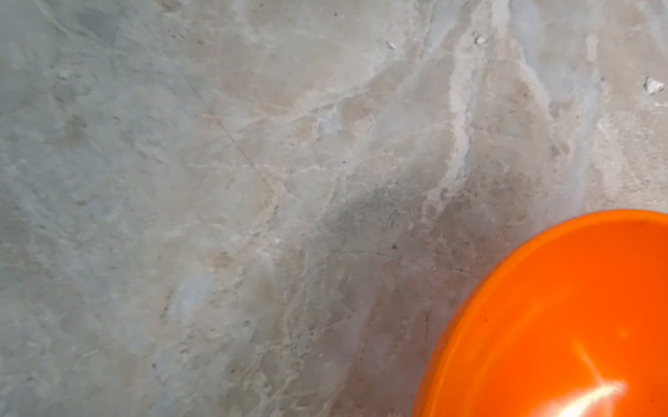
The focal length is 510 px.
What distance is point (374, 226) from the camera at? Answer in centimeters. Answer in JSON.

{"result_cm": 15.9}

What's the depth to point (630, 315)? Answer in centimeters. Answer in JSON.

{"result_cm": 12.6}

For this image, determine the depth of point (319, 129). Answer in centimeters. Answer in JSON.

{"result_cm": 16.3}

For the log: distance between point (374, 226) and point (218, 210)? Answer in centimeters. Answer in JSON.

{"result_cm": 4.5}

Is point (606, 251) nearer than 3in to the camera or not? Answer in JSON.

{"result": false}

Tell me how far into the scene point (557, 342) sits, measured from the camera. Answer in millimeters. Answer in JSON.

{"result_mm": 127}

